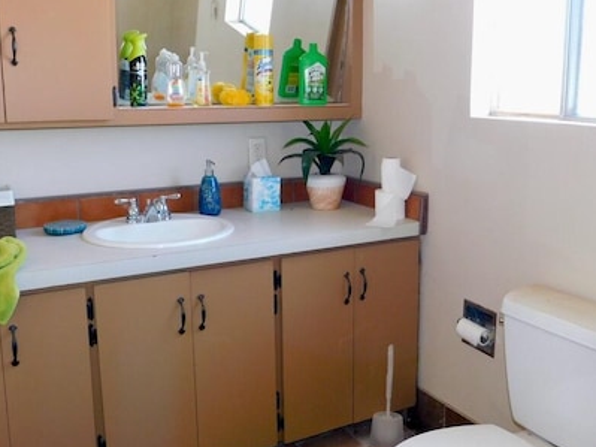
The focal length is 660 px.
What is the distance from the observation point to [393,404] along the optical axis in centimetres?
248

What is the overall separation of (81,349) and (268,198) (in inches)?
36.3

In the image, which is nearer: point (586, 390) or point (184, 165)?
point (586, 390)

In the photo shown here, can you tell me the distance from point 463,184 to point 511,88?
35cm

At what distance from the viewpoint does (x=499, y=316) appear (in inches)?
82.8

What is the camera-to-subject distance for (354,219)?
2.42 meters

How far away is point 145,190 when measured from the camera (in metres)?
2.44

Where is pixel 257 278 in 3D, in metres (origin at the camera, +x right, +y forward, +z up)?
(-0.13, 2.12, -0.18)

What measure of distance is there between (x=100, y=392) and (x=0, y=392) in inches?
10.5

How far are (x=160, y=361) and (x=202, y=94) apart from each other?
0.94 meters

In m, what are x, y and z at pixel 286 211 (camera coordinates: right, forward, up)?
(-0.05, 2.56, 0.05)

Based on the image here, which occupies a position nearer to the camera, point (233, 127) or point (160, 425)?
point (160, 425)

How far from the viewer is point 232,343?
2.12 metres

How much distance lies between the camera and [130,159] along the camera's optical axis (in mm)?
2410

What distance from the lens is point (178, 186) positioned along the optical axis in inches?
98.6

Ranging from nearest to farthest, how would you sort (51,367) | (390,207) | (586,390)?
(586,390) < (51,367) < (390,207)

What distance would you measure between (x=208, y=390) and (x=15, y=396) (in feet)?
1.82

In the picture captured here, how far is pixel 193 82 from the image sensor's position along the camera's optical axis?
7.66 ft

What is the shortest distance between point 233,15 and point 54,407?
1439 mm

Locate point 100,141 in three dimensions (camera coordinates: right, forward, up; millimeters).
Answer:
(-698, 2352, 293)

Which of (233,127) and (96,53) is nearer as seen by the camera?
(96,53)

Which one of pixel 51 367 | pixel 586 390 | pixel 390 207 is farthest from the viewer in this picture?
pixel 390 207

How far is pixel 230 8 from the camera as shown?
2.37 m
